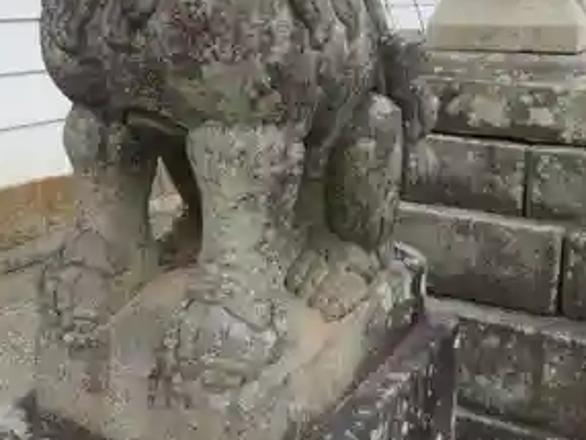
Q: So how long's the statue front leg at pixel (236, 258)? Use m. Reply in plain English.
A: The physical length of the statue front leg at pixel (236, 258) comes to roughly 0.32m.
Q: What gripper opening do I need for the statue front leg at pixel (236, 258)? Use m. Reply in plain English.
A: The estimated width of the statue front leg at pixel (236, 258) is 0.10m.
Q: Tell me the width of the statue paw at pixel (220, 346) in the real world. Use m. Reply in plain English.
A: The estimated width of the statue paw at pixel (220, 346) is 0.16m.
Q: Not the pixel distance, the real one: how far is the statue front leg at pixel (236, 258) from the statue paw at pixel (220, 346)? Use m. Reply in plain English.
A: In the real scene, the statue front leg at pixel (236, 258) and the statue paw at pixel (220, 346) are separated by 0.11m, point to point.
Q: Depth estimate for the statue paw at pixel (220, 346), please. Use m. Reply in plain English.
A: The statue paw at pixel (220, 346) appears at a camera distance of 1.43m.
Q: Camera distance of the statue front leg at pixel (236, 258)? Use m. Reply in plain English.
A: The depth of the statue front leg at pixel (236, 258) is 1.49m.
